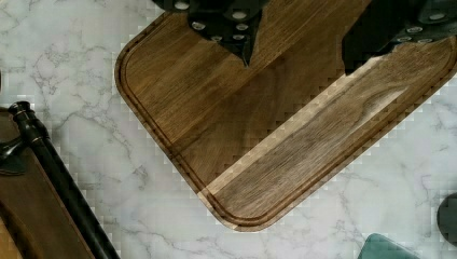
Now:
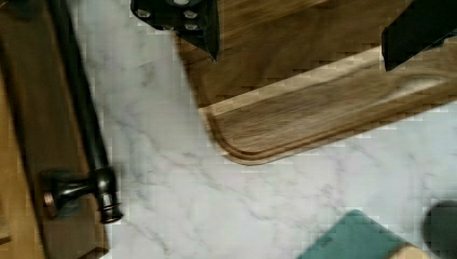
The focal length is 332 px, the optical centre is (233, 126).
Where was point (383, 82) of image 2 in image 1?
[351, 111]
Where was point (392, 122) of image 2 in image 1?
[374, 143]
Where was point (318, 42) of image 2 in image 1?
[281, 96]
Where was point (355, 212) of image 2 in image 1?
[374, 236]
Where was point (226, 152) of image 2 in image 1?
[236, 225]
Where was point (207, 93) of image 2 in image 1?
[200, 176]
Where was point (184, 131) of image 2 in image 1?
[191, 217]
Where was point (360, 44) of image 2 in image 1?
[317, 86]
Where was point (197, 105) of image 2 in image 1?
[194, 190]
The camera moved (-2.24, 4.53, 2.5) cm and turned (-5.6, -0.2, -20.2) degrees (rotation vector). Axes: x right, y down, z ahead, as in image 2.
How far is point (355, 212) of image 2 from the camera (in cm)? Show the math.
In image 1: (374, 236)
Lens distortion: small
Without the rotation = (374, 236) rotated by (5.6, 0.2, 20.2) degrees = (331, 242)
Shift in y = 242 - 212 = 30 px
Pixels from centre = 242 - 126 = 116 px
Depth = (focal length * move down - pixels from centre * move ahead) / shift = (332 * 4.53 - 116 * 2.5) / 30 = (1503.96 - 290) / 30 = 1213.96 / 30 = 40.5 cm
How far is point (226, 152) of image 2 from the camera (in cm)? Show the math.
In image 1: (236, 225)
Lens distortion: small
Without the rotation = (236, 225) rotated by (5.6, 0.2, 20.2) degrees = (209, 186)
Shift in y = 186 - 152 = 34 px
Pixels from centre = 186 - 126 = 60 px
Depth = (focal length * move down - pixels from centre * move ahead) / shift = (332 * 4.53 - 60 * 2.5) / 34 = (1503.96 - 150) / 34 = 1353.96 / 34 = 39.8 cm
